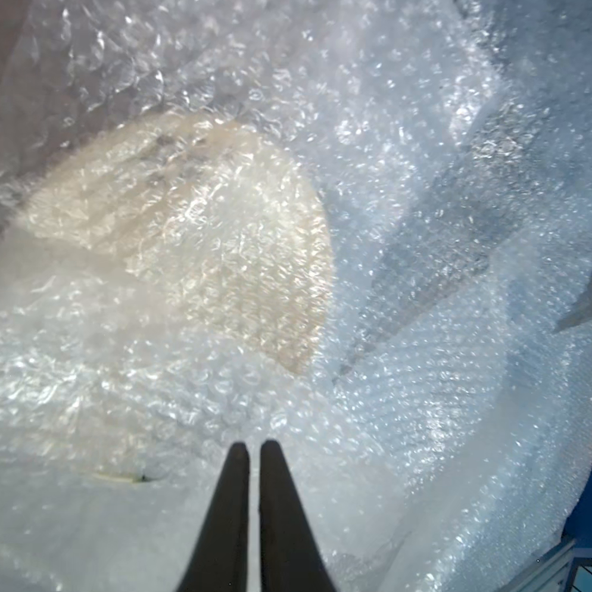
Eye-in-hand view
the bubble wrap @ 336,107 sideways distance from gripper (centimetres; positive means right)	3.6
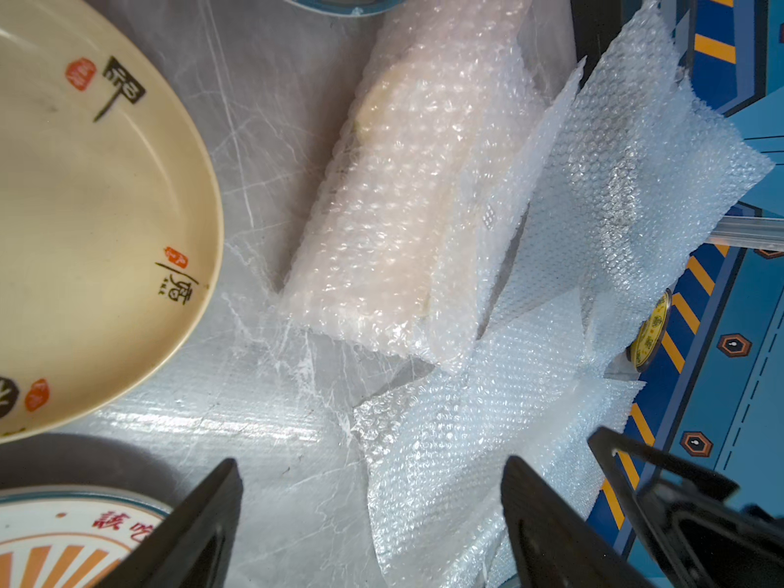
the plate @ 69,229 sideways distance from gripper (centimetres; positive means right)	-12.0
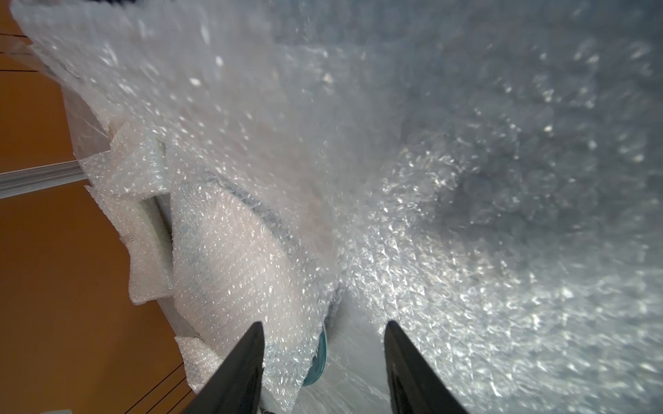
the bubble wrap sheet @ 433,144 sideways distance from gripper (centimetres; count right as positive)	4.7
